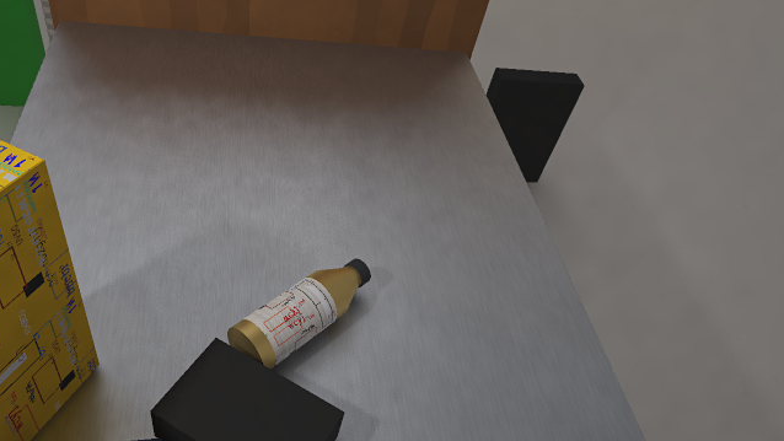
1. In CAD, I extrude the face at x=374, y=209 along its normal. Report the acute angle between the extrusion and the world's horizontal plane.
90 deg
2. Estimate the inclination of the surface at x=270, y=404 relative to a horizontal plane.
0 deg
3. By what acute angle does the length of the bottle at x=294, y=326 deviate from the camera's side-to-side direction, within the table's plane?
49 deg
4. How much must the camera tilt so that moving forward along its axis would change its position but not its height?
43 deg
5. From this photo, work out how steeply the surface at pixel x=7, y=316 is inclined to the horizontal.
90 deg
